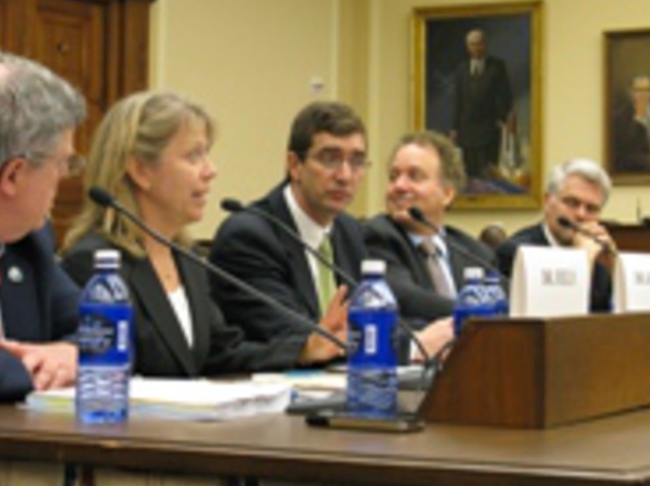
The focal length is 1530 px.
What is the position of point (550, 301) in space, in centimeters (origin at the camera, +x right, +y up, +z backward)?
(37, -10, -254)

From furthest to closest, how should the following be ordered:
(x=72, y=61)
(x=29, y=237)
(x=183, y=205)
1. (x=72, y=61)
2. (x=183, y=205)
3. (x=29, y=237)

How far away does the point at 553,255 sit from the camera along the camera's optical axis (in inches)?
105

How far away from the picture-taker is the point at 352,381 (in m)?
2.42

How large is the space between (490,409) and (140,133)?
5.44 ft

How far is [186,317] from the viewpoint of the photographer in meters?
3.68

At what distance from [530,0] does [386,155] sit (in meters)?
1.54

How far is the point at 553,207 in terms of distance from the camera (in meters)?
6.60

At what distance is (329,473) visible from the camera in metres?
1.92

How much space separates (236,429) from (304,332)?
1926 millimetres

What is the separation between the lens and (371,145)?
37.4 ft

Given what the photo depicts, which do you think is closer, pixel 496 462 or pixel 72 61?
pixel 496 462

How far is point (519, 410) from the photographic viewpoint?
227cm

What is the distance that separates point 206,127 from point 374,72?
762 centimetres

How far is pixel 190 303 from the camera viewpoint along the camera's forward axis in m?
3.69

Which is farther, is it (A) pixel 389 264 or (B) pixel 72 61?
(B) pixel 72 61

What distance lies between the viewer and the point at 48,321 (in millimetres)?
3137

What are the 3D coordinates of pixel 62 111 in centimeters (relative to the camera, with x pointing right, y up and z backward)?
(-49, 25, -288)

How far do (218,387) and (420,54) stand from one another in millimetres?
8764

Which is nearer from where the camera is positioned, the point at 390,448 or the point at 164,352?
the point at 390,448

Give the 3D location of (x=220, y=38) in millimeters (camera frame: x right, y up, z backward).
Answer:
(-716, 1395, -10454)

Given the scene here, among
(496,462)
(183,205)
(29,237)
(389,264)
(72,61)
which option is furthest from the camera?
(72,61)

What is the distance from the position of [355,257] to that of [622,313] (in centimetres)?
214
